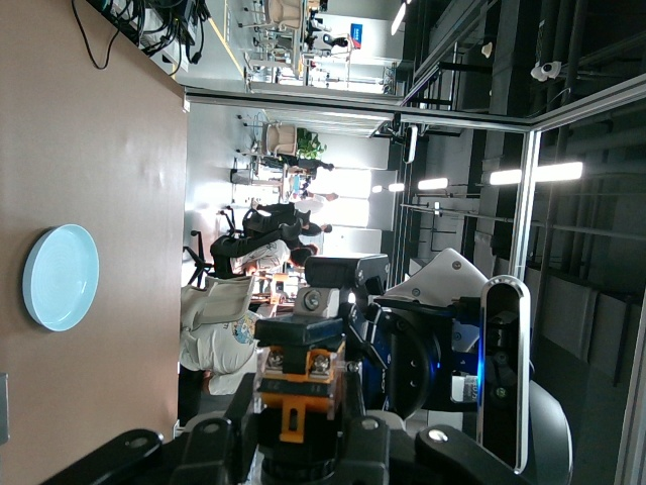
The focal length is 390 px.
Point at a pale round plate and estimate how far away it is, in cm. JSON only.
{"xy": [62, 268], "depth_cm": 65.4}
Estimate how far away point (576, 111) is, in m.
1.081
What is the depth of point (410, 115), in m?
1.215
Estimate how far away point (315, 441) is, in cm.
12.6
